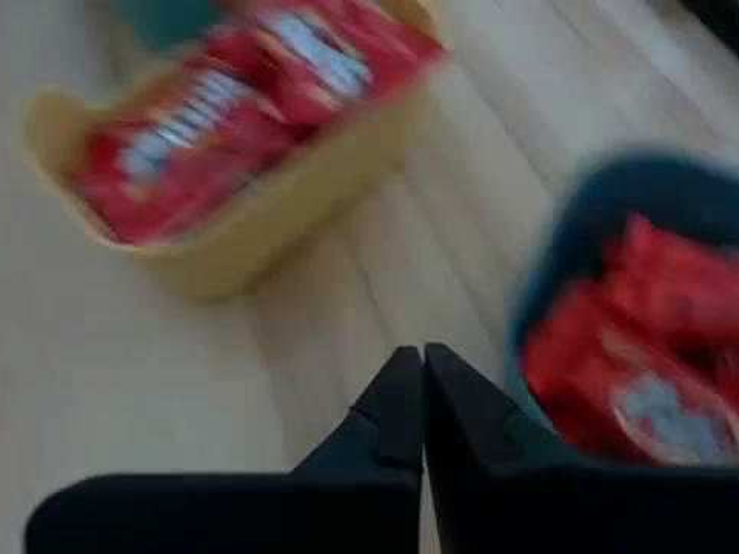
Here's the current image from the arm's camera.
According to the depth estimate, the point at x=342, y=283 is twenty-one centimetres from the camera.
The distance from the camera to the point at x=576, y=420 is fifteen centimetres.
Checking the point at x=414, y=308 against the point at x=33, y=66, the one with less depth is the point at x=414, y=308.
